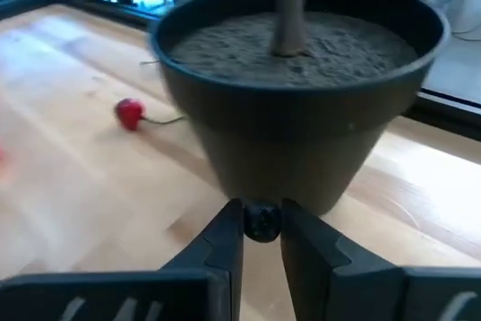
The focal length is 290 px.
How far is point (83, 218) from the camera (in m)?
0.181
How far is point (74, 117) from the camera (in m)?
0.263
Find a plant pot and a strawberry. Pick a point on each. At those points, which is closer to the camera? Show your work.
Plant pot: pixel (289, 138), depth ≈ 10.1 cm
Strawberry: pixel (128, 108), depth ≈ 23.0 cm
Comparison: 10.1 < 23.0
Closer: plant pot
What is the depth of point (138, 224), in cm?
17.5
